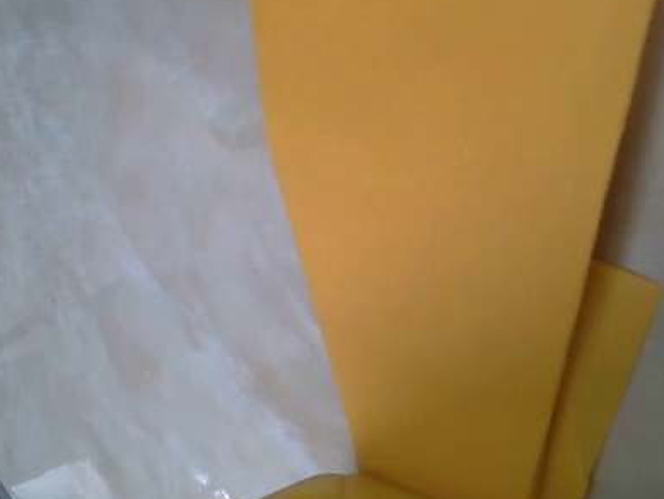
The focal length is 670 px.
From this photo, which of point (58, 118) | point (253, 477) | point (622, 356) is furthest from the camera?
point (58, 118)

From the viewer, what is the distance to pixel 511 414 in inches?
2.77

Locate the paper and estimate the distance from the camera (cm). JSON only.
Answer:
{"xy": [465, 146], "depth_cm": 6.8}

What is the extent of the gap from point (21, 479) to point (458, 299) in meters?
0.191

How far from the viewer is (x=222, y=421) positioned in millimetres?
115

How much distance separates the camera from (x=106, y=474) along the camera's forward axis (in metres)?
0.159

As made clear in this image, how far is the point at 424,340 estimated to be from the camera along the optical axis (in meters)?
0.077

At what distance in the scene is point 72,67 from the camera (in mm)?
130

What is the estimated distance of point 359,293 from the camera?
3.24 inches

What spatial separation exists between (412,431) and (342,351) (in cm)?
1.3

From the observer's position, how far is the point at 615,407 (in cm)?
6.3

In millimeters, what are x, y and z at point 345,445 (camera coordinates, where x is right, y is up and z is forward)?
(2, -27, 93)

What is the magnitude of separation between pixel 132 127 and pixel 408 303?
0.066 meters

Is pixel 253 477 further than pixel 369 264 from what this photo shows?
Yes

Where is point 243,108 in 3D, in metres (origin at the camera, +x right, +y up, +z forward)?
(-0.012, 0.020, 0.094)

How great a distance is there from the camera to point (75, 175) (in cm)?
13.8

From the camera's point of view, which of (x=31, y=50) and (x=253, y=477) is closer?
(x=253, y=477)

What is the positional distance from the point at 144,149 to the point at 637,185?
0.084m
